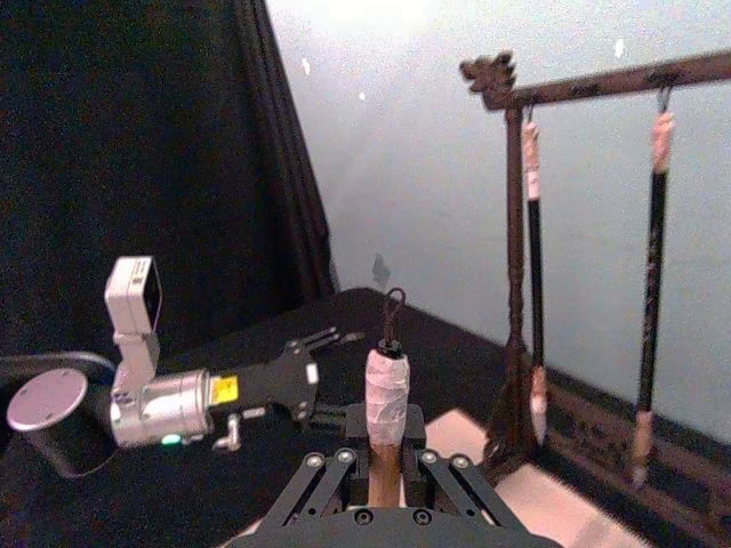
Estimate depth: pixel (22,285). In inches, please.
30.8
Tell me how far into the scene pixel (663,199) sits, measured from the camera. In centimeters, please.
23.9
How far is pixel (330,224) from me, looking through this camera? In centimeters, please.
100.2
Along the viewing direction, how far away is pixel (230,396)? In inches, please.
15.5
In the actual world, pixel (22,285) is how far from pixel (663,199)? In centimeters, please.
93.5
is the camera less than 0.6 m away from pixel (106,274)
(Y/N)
N
